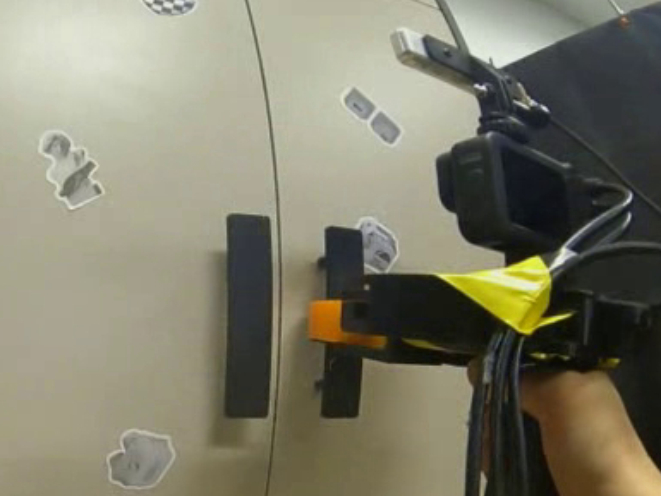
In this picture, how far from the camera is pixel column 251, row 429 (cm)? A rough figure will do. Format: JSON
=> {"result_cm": 36}
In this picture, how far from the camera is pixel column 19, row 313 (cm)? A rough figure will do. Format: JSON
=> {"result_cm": 30}
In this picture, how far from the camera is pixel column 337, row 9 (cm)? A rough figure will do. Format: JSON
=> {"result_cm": 50}
